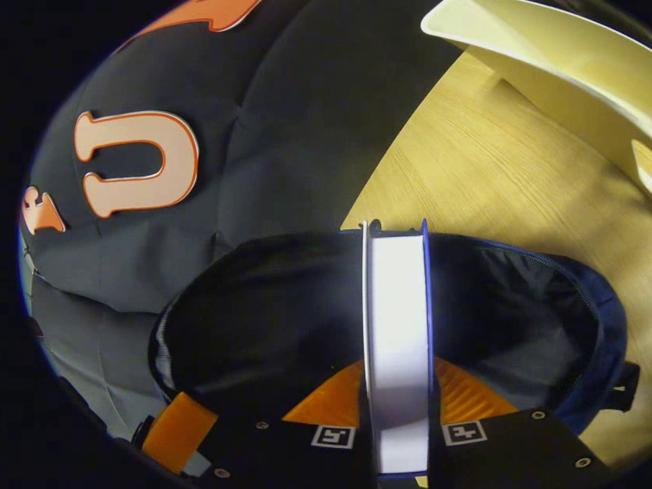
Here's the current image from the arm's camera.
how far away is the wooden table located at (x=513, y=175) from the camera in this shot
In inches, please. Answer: Maybe 8.9in.
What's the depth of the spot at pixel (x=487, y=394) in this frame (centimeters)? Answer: 7.5cm or so.
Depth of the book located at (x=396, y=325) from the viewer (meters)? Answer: Around 0.121m.
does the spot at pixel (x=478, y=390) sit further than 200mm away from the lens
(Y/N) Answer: N
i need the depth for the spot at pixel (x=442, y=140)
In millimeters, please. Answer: I'd say 349mm.
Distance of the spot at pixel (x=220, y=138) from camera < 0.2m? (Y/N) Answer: N
